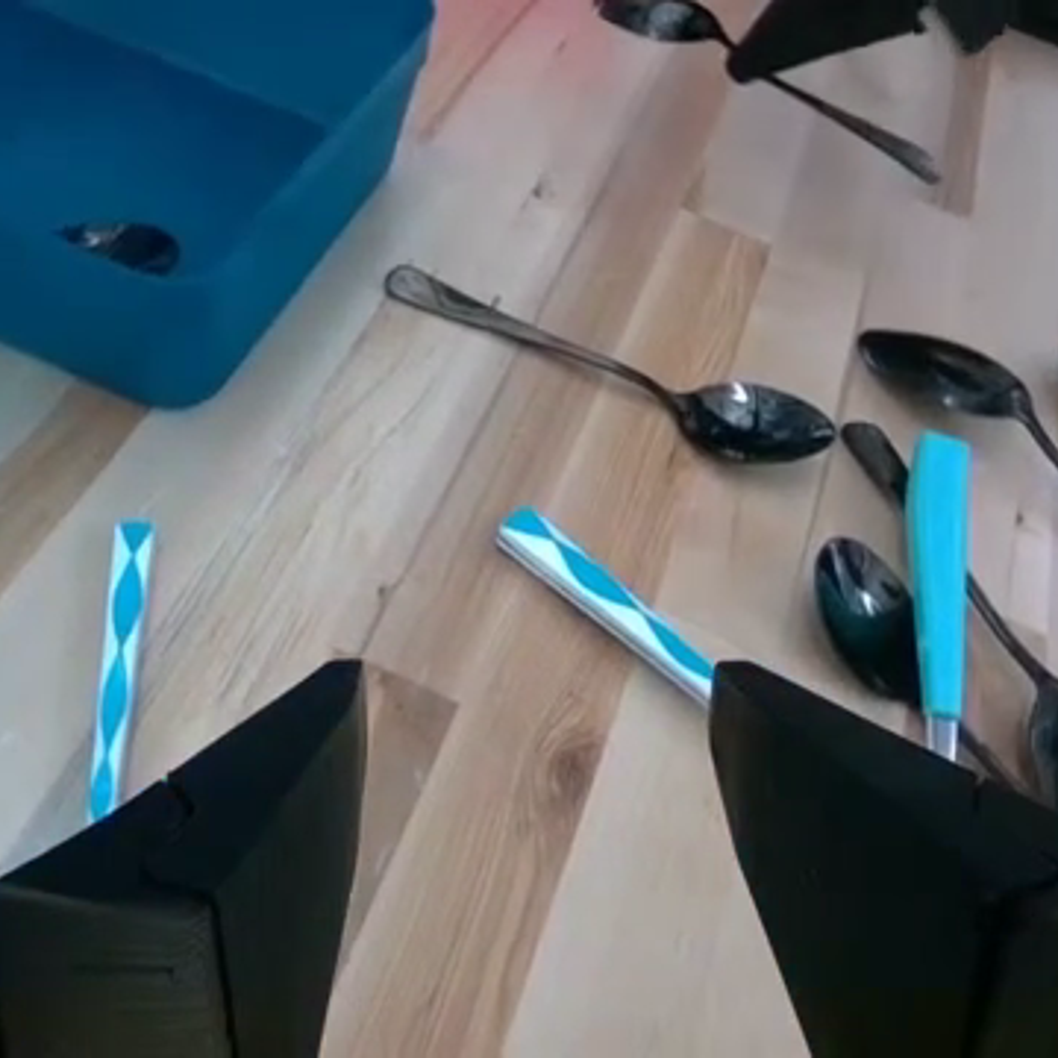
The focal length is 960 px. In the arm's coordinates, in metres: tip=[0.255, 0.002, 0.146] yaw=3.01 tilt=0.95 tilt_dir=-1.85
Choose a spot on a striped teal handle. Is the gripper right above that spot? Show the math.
Striped teal handle: pixel (124, 636)
Where the gripper would land: (375, 952)
Offset right in the image ~ -0.075 m
Offset up in the image ~ 0.078 m
Image right, in the arm's axes = (cos(yaw), sin(yaw)) = (cos(3.01), sin(3.01)) = (-0.991, 0.131)
Image up, in the arm's axes = (-sin(yaw), cos(yaw)) = (-0.131, -0.991)
Move = offset right * image right + offset up * image up = -0.075 * (-0.991, 0.131) + 0.078 * (-0.131, -0.991) = (0.064, -0.087) m
New position = tip + move = (0.255, 0.002) + (0.064, -0.087) = (0.319, -0.085) m
Length of the move = sqrt(0.064**2 + (-0.087)**2) = 0.108 m
Lined up (within 0.02 m)? 0.108 >= 0.02, so no
